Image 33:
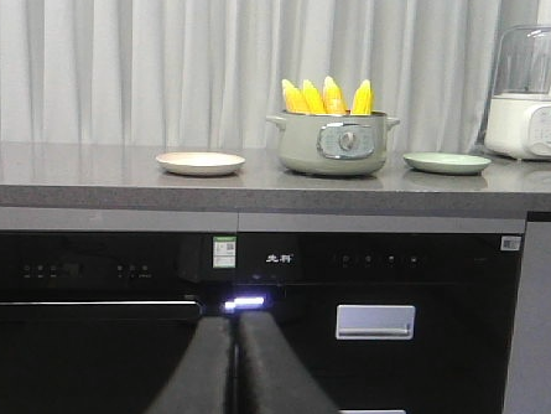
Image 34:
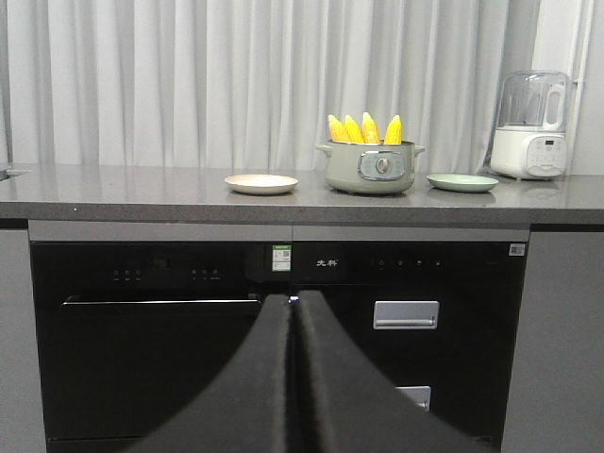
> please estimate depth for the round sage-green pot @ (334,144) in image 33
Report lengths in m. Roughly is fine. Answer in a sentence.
The camera sees the round sage-green pot @ (334,144) in image 33 at a depth of 1.3 metres.
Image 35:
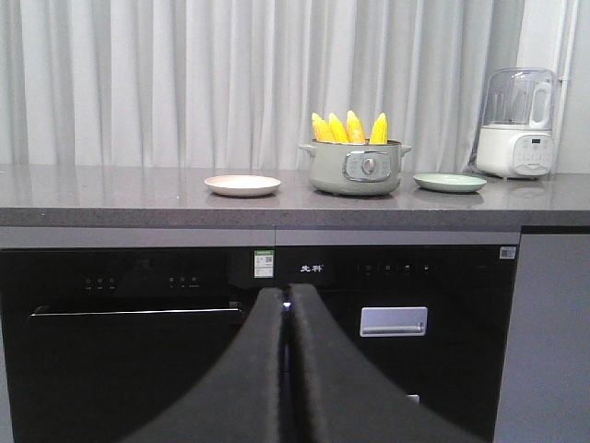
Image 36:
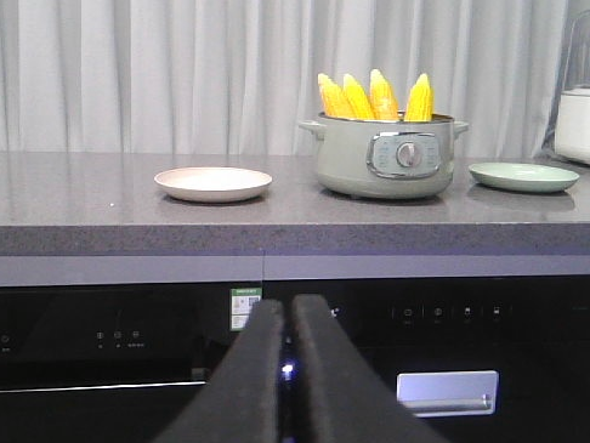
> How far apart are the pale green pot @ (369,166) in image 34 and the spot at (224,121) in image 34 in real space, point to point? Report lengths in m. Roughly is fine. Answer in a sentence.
The segment joining the pale green pot @ (369,166) in image 34 and the spot at (224,121) in image 34 has a length of 0.7 metres.
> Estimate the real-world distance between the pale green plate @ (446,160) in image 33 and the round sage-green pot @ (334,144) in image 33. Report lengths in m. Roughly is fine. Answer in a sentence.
In the real scene, the pale green plate @ (446,160) in image 33 and the round sage-green pot @ (334,144) in image 33 are separated by 0.4 metres, point to point.
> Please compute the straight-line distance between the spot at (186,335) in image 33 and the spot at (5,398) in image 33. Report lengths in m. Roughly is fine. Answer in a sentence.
Going straight from the spot at (186,335) in image 33 to the spot at (5,398) in image 33 covers 0.4 metres.
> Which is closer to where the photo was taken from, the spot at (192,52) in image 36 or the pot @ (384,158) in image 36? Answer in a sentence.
Between the spot at (192,52) in image 36 and the pot @ (384,158) in image 36, the one that comes first in depth is the pot @ (384,158) in image 36.
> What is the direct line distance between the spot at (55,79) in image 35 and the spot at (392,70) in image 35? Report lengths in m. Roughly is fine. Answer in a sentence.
Going straight from the spot at (55,79) in image 35 to the spot at (392,70) in image 35 covers 1.1 metres.
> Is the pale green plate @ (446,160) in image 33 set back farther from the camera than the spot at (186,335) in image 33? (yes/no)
yes
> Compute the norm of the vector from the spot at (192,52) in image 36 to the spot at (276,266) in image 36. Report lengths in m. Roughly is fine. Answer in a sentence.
Going straight from the spot at (192,52) in image 36 to the spot at (276,266) in image 36 covers 0.7 metres.
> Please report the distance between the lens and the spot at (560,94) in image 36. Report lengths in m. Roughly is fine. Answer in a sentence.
From the lens, the spot at (560,94) in image 36 is about 1.5 metres away.
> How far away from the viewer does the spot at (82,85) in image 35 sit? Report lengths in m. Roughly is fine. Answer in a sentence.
Measured from the camera, the spot at (82,85) in image 35 is 1.5 metres away.
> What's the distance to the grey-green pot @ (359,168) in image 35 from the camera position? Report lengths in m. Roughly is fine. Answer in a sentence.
Looking through the camera, the grey-green pot @ (359,168) in image 35 is about 1.1 metres away.
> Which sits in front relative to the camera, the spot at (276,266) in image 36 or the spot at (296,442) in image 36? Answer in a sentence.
Comparing the spot at (276,266) in image 36 with the spot at (296,442) in image 36, the nearer to the camera is the spot at (296,442) in image 36.
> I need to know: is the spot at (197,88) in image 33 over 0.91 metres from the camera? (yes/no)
yes
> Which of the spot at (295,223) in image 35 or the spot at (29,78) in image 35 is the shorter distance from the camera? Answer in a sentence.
In the comparison between the spot at (295,223) in image 35 and the spot at (29,78) in image 35, the closer to the camera is the spot at (295,223) in image 35.
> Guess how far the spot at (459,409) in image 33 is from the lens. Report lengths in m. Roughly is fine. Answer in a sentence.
The spot at (459,409) in image 33 has a depth from the camera of 1.4 metres.
